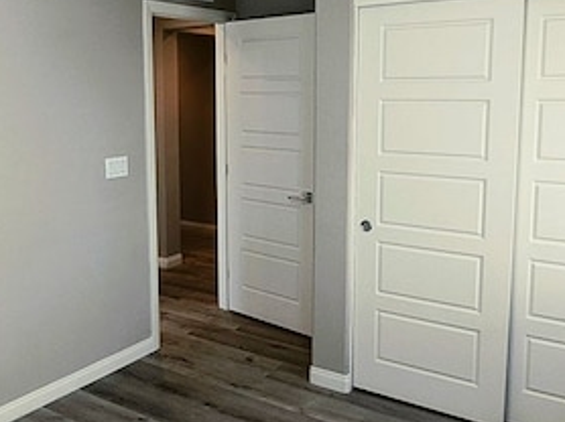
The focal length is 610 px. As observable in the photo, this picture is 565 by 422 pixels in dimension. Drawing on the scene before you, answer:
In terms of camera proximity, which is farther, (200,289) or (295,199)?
(200,289)

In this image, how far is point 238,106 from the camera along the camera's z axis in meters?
4.17

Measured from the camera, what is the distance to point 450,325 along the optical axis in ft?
10.4

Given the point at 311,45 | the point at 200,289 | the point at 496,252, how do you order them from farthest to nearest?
the point at 200,289 → the point at 311,45 → the point at 496,252

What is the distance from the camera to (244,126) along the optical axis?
4171 mm

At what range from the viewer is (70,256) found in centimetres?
326

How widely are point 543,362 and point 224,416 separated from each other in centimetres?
153

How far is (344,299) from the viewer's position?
3.37m

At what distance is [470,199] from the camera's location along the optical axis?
9.80ft

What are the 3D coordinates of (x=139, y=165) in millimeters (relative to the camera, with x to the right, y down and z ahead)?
(-872, -285, 3616)

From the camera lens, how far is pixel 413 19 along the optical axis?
293 cm

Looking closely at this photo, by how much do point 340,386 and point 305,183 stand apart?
1250 millimetres

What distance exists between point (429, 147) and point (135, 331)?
2.05 m

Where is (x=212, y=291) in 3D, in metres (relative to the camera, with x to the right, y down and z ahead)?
(-0.59, 0.63, 5.03)

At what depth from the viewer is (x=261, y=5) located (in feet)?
14.0

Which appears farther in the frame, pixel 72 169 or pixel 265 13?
pixel 265 13

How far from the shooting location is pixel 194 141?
6.88 m

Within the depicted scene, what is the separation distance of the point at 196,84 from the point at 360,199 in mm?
4002

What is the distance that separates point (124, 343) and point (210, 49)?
417cm

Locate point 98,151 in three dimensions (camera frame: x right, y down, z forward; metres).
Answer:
(-1.03, -0.34, 3.33)

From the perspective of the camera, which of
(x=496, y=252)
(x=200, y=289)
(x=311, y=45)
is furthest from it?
(x=200, y=289)

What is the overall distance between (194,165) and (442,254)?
14.3ft
